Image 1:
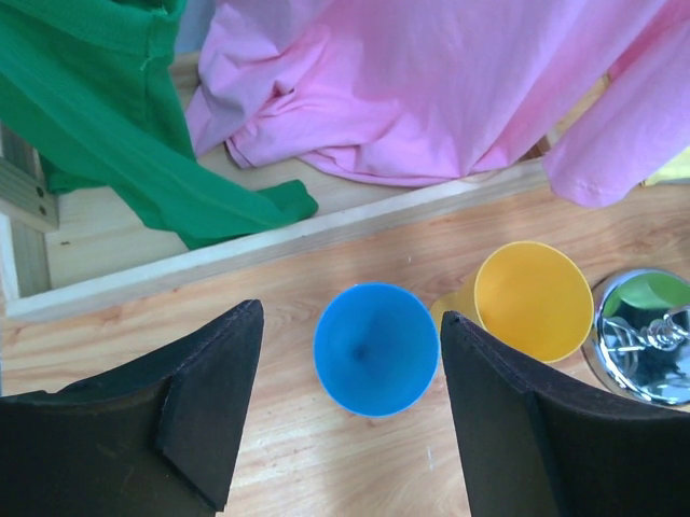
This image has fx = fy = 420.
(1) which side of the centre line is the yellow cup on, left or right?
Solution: right
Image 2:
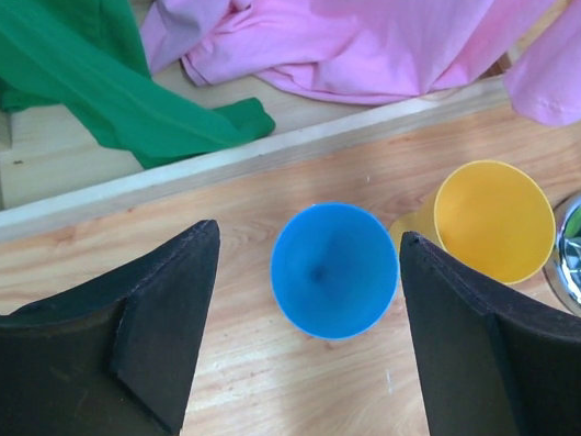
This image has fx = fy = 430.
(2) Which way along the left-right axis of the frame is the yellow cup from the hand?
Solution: right
